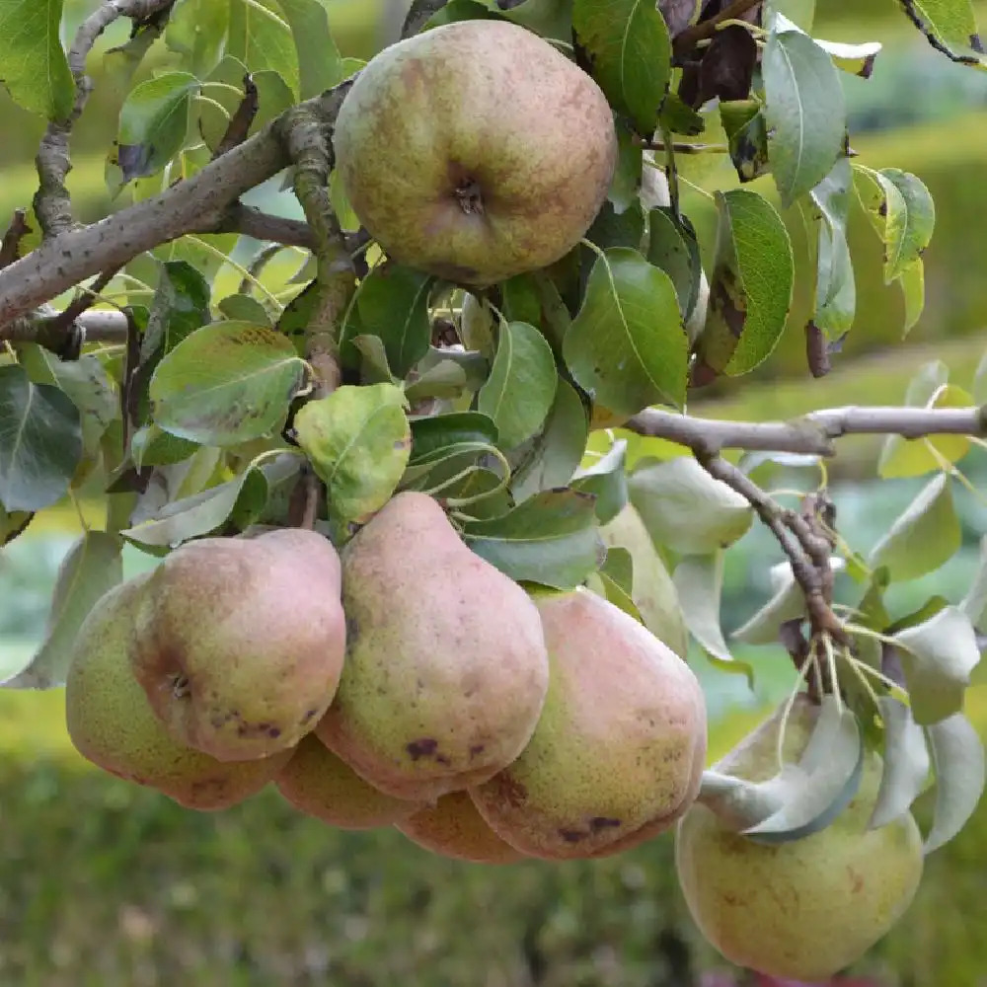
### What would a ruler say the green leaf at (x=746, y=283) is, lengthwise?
6.1 centimeters

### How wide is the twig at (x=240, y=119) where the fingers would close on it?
0.7 centimeters

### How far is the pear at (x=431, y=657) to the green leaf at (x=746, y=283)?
22.4 centimeters

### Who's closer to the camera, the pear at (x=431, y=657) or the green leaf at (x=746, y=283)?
the pear

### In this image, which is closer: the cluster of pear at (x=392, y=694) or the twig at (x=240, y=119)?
the cluster of pear

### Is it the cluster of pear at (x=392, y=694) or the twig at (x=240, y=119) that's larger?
the cluster of pear

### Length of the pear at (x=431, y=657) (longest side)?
8.2 centimeters

